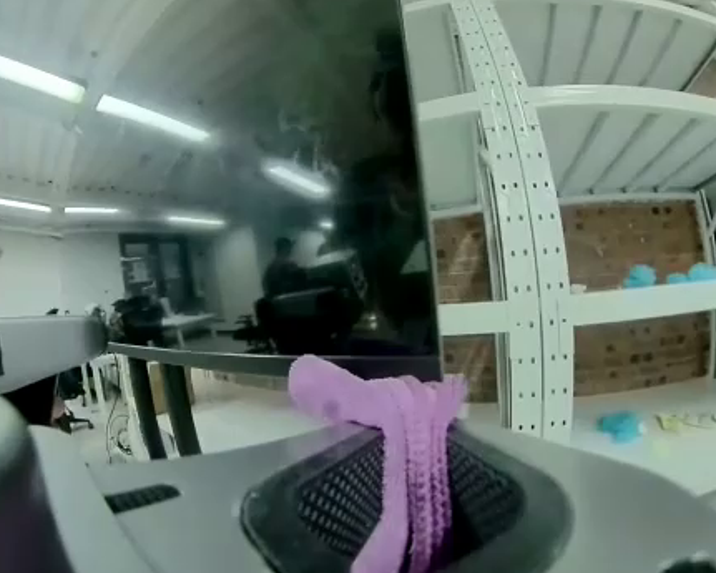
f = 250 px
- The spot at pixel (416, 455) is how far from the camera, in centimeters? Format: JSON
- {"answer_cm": 8.9}
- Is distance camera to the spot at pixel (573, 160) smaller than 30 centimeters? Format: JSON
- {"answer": false}
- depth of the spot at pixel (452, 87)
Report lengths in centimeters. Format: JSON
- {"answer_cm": 78.8}
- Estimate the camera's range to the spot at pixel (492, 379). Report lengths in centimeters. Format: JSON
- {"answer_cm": 96.6}
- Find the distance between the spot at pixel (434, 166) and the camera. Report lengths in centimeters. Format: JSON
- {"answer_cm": 66.0}
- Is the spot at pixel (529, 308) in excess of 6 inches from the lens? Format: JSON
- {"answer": true}
